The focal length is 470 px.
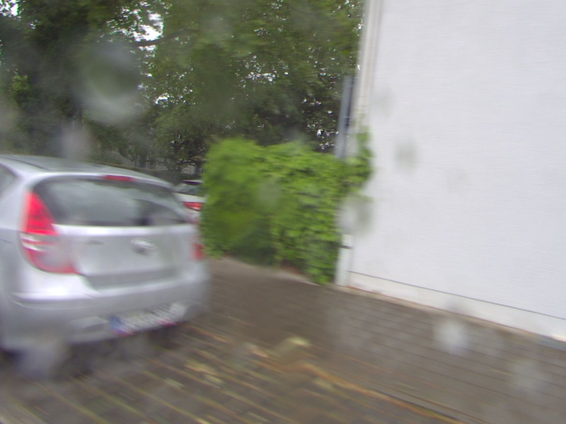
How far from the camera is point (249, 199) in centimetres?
819

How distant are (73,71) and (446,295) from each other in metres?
12.5

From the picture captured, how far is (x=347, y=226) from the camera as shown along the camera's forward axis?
7150 mm

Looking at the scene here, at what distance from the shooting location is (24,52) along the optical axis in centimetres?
1432

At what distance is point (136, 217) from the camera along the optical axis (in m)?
3.69

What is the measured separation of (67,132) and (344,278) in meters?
11.7

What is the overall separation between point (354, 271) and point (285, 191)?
1697mm

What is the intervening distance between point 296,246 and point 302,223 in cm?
45

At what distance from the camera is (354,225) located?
7231 millimetres

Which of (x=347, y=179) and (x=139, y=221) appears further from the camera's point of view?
(x=347, y=179)

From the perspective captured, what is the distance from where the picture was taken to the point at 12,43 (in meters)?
14.0

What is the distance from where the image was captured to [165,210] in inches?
171

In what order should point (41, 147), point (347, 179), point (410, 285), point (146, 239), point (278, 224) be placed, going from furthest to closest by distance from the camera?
point (41, 147), point (278, 224), point (347, 179), point (410, 285), point (146, 239)

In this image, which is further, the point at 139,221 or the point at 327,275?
the point at 327,275

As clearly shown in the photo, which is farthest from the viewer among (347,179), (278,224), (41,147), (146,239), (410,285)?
(41,147)

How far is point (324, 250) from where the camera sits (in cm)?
727

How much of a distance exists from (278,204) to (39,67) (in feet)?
33.5

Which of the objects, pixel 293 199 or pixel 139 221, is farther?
pixel 293 199

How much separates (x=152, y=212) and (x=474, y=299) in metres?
4.30

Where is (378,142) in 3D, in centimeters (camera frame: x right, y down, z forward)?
(147, -103, 702)

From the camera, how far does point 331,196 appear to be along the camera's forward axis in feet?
23.8

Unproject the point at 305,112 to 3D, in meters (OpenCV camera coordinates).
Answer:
(1.31, -5.42, 26.29)

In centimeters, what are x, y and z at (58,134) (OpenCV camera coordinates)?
(-690, -233, 1510)
